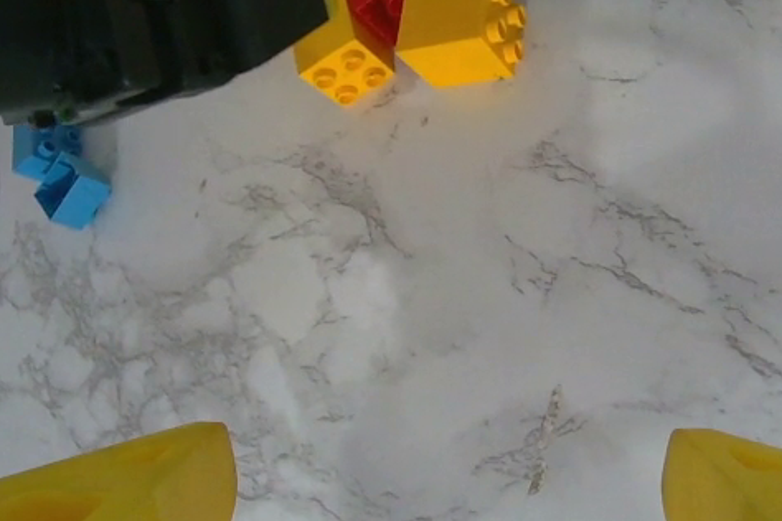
Operator: Which of the yellow lego located at (462, 22) or the blue brick located at (73, 192) would come nearer the other if slid leftward in the camera's view?
Robot: the yellow lego
Operator: If the gripper pulled the blue brick located at (73, 192) sideways toward itself, which way would the blue brick located at (73, 192) slide, right or left, from the camera's view?
Robot: right
